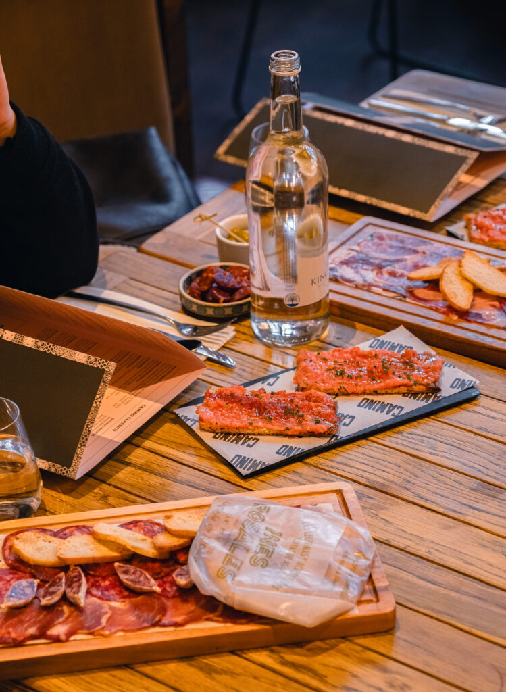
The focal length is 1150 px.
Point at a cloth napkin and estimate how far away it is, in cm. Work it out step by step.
Pixel: (144, 317)
Endpoints: (60, 295), (230, 338)
Size in the image = √((230 - 60)² + (338 - 295)²) = 175 px
Actual size ≈ 18.4 cm
Distance from the camera = focal length · actual size / size in the image = 1150 · 18.4 / 175 = 120.9 cm
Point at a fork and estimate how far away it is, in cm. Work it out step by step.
Pixel: (149, 311)
Endpoints: (66, 292), (224, 328)
Size in the image = √((224 - 66)² + (328 - 292)²) = 162 px
Actual size ≈ 16.7 cm
Distance from the camera = focal length · actual size / size in the image = 1150 · 16.7 / 162 = 118.5 cm
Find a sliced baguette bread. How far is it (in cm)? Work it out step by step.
Pixel: (130, 540)
Endpoints: (93, 526), (167, 554)
Size in the image = √((167 - 93)² + (554 - 526)²) = 79 px
Actual size ≈ 6.2 cm
Distance from the camera = focal length · actual size / size in the image = 1150 · 6.2 / 79 = 90.3 cm
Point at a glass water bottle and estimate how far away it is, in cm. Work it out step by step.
Pixel: (287, 219)
Endpoints: (283, 51), (289, 343)
Size in the image = √((289 - 283)² + (343 - 51)²) = 292 px
Actual size ≈ 28.2 cm
Distance from the camera = focal length · actual size / size in the image = 1150 · 28.2 / 292 = 111.1 cm
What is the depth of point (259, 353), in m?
1.152
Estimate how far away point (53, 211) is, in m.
1.278
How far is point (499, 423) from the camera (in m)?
1.048
